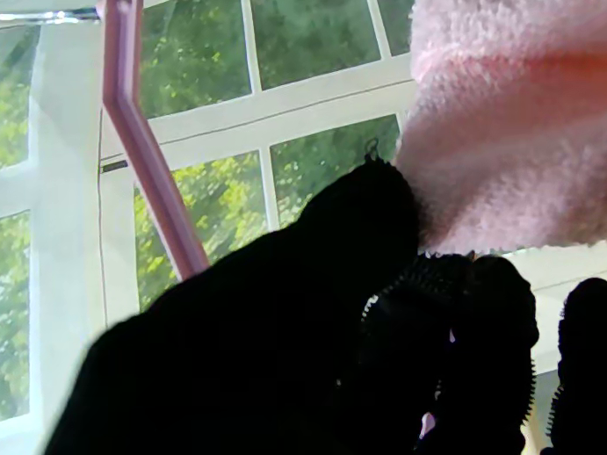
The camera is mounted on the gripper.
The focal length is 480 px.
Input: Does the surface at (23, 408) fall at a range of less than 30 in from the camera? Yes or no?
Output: yes
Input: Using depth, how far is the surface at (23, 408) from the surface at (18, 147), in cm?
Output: 34.7 cm
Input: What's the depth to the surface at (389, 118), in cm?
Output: 60.3 cm
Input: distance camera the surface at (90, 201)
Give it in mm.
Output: 681 mm
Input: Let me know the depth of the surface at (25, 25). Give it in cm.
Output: 82.2 cm
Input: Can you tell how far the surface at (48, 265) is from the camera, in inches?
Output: 26.2 in
